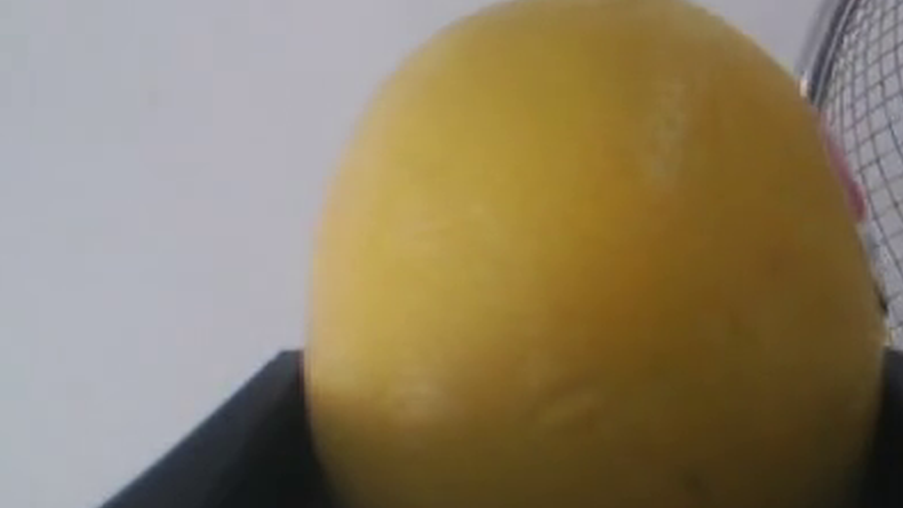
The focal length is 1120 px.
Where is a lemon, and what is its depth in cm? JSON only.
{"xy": [595, 351], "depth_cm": 9.1}
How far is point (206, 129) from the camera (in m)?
0.28
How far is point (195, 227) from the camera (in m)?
0.28
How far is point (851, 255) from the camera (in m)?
0.10
